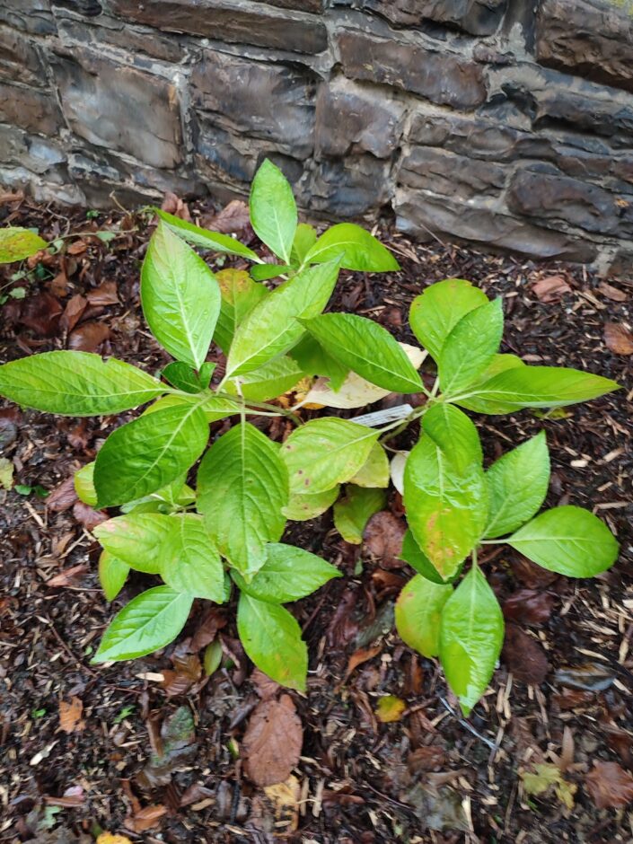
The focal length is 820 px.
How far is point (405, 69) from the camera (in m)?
0.984
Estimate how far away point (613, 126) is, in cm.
94.6
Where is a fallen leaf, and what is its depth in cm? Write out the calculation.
Position in the image: (272, 742)
Edge pixels: (263, 785), (282, 695)
Size in pixels = sqrt((282 - 263)^2 + (785 - 695)^2) = 92 px
Actual size ≈ 9.3 cm
Depth = focal length * actual size / size in pixels = 820 * 9.3 / 92 = 82.9 cm
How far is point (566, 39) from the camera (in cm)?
90.1
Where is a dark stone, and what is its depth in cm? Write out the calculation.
Position in the image: (485, 228)
Edge pixels: (395, 206), (596, 253)
Size in pixels = sqrt((596 - 395)^2 + (253 - 206)^2) = 206 px
Actual size ≈ 27.5 cm
Depth = focal length * actual size / size in pixels = 820 * 27.5 / 206 = 109.5 cm
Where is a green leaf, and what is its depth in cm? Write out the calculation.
Position in the image: (533, 390)
Edge pixels: (451, 399), (618, 384)
Size in pixels = sqrt((618 - 451)^2 + (399 - 384)^2) = 168 px
Actual size ≈ 15.4 cm
Depth = focal length * actual size / size in pixels = 820 * 15.4 / 168 = 75.2 cm
